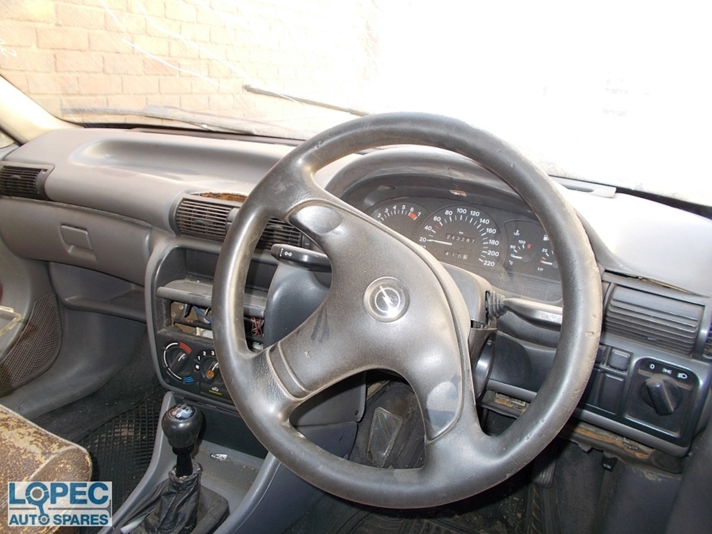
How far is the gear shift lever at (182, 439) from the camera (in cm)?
81.0
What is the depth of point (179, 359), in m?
0.889
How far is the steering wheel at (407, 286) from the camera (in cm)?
54.9
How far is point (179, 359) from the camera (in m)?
0.889
